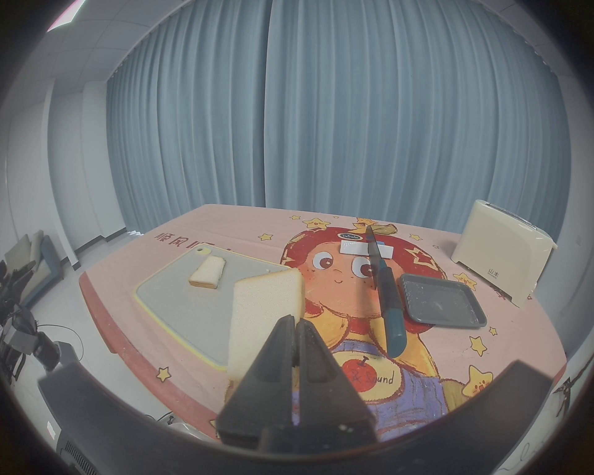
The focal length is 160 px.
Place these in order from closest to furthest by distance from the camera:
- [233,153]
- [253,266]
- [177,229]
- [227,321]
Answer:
1. [227,321]
2. [253,266]
3. [177,229]
4. [233,153]

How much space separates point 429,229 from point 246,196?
3.729ft

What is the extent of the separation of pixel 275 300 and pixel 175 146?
1.759m

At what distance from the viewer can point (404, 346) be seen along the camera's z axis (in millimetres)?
121

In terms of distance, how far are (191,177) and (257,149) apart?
0.751 meters

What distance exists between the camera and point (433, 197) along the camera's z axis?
0.835 m

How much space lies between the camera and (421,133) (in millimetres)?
685

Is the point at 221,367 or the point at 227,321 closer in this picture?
the point at 221,367

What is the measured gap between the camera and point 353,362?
0.147 m

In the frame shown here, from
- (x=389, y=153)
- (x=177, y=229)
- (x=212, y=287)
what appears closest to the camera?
(x=212, y=287)

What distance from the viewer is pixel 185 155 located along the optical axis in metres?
1.165

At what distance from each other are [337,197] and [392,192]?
35.3 centimetres

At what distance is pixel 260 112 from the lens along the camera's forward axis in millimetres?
868

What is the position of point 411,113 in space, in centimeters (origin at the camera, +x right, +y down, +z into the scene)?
(65.5, -70.6, 65.0)

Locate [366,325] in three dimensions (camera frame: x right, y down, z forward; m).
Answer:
(0.093, 0.118, 0.190)

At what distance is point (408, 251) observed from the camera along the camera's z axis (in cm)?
35.0

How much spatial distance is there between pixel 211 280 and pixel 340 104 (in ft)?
3.473

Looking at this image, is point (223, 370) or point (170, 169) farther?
point (170, 169)

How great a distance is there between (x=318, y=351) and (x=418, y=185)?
1120 mm

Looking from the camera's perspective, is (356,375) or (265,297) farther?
(356,375)

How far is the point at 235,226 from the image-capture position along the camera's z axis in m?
0.463

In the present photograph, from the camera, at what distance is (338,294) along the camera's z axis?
0.241m

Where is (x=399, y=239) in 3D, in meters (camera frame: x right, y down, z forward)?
(0.290, 0.005, 0.408)
